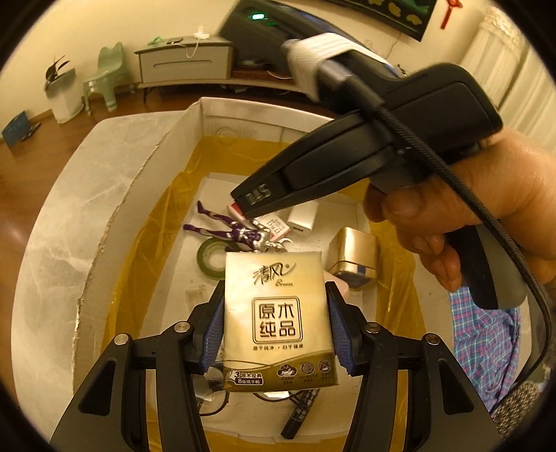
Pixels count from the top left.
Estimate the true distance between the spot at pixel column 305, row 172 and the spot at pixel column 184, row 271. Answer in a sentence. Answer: The distance is about 190 mm.
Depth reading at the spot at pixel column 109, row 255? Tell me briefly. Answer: About 103 mm.
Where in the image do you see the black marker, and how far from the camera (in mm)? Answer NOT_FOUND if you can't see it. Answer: column 298, row 414, 145 mm
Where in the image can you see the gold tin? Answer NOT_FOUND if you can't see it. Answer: column 354, row 257
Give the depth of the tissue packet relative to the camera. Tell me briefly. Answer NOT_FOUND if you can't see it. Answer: Close to 91 mm.
